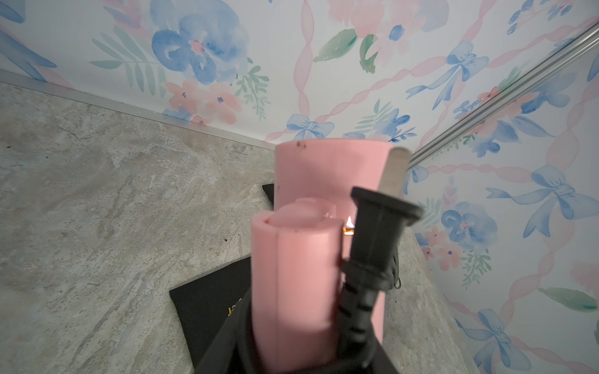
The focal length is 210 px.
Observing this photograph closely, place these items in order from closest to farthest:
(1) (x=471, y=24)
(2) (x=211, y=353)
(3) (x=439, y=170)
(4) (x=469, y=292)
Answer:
(2) (x=211, y=353) → (1) (x=471, y=24) → (4) (x=469, y=292) → (3) (x=439, y=170)

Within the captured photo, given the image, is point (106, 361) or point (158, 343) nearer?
point (106, 361)

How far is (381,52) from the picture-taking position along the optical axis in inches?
17.36

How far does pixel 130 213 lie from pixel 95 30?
25.4 cm

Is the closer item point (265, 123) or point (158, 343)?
point (158, 343)

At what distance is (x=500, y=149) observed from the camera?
642mm

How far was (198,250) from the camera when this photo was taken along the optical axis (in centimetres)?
32.8

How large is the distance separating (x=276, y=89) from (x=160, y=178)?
0.917 ft

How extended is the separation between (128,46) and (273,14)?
0.763ft

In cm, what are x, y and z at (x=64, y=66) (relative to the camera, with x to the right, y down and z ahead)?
(-36.0, -18.2, 32.6)

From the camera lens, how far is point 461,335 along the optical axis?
68.0 centimetres

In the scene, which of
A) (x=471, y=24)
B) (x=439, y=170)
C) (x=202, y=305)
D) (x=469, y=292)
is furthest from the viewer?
(x=439, y=170)

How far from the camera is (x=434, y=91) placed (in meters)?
0.57

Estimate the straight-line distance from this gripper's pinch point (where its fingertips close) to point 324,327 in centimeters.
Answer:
3.2

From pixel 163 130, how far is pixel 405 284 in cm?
68.7

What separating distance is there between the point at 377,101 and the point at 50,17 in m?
0.61

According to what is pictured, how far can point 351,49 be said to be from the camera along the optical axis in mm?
420

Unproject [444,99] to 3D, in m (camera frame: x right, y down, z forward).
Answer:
(0.434, -0.248, 0.607)

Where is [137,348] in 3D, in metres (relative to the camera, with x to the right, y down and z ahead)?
(-0.182, 0.171, 0.242)

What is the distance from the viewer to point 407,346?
48.1 centimetres

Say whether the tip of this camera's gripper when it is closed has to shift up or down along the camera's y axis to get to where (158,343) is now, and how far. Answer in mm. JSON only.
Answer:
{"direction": "down", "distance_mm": 124}

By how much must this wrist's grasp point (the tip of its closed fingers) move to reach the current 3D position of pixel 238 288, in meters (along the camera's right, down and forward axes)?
(-0.090, 0.096, 0.238)

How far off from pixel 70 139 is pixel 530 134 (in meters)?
1.04

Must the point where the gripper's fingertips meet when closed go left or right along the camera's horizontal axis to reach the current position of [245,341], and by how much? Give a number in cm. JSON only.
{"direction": "left", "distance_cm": 1.7}

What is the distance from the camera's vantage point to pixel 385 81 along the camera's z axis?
504 mm

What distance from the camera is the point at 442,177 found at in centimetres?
76.3

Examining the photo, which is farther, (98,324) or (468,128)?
(468,128)
